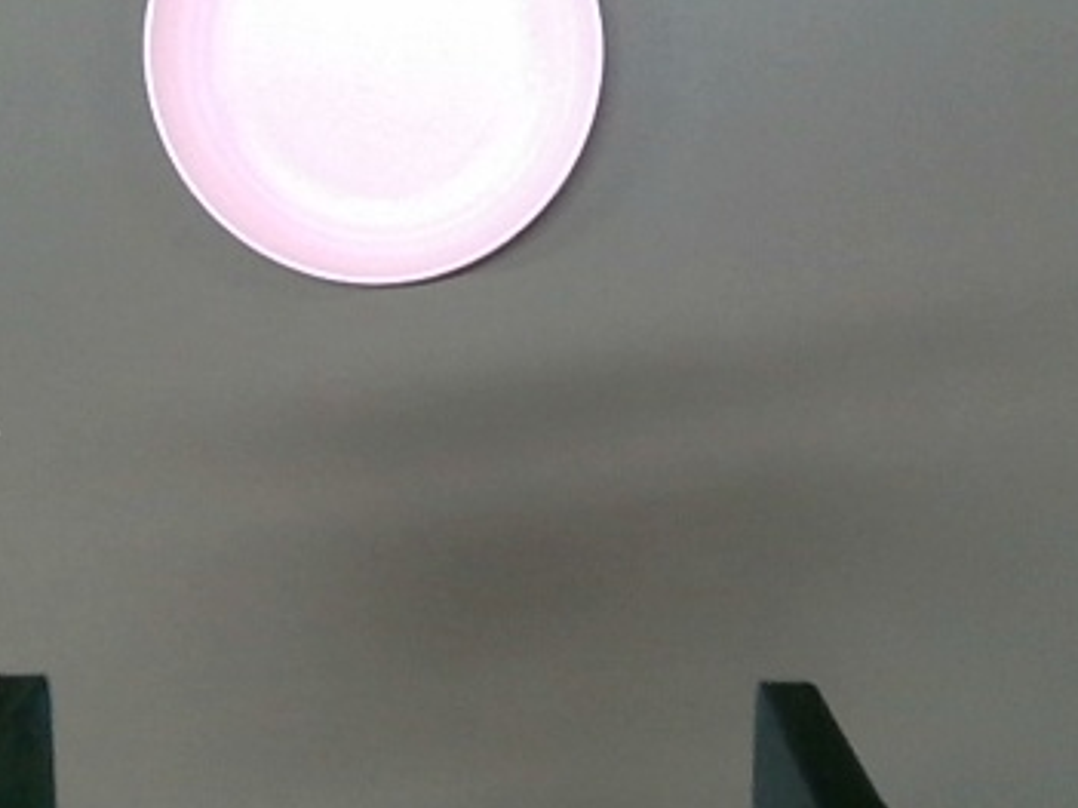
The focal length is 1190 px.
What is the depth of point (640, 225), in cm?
52.9
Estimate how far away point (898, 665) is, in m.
0.54
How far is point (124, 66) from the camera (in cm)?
53.6
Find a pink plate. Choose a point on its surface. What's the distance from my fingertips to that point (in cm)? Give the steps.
Where the fingertips would meet: at (407, 706), depth ≈ 16.4 cm
Pink plate: at (376, 50), depth ≈ 51.9 cm
Ahead = object depth - fingertip depth = 51.9 - 16.4 = 35.5 cm
Right of the fingertips ≈ -3.6 cm
Down from the fingertips ≈ -15.2 cm
Total distance = √(ahead² + right² + down²) = √(35.5² + (-3.6)² + (-15.2)²) = 38.8 cm
